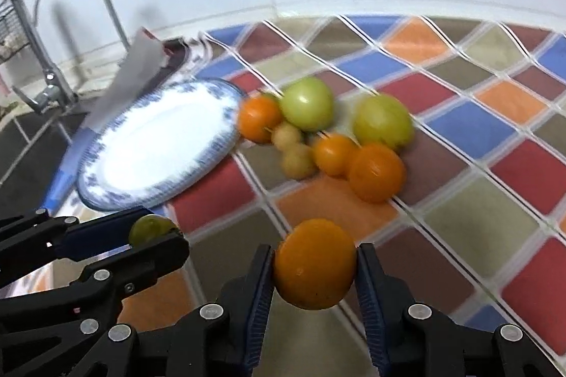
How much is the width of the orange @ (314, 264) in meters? 0.030
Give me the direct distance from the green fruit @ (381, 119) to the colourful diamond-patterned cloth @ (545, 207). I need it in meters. 0.150
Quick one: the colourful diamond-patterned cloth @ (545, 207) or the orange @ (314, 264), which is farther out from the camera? colourful diamond-patterned cloth
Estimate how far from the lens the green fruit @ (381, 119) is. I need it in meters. 0.231
